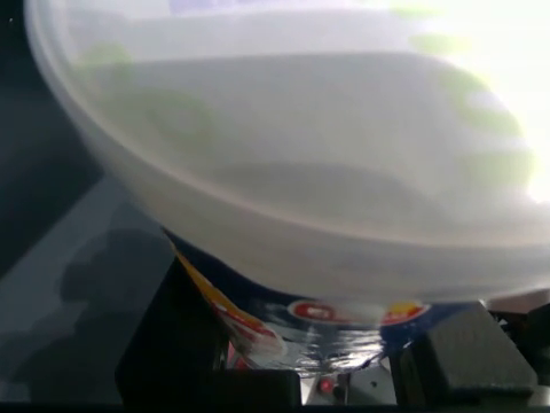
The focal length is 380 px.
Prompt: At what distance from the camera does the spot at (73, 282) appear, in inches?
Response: About 9.2 inches from the camera.

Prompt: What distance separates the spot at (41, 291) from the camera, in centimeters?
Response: Approximately 22.7 centimeters.

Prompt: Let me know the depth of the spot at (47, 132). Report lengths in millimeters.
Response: It's 281 millimeters away.

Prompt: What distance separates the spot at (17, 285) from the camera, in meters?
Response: Approximately 0.225 meters.

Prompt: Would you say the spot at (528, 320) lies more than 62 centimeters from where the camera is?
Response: no

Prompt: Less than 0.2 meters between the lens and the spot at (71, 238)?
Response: no

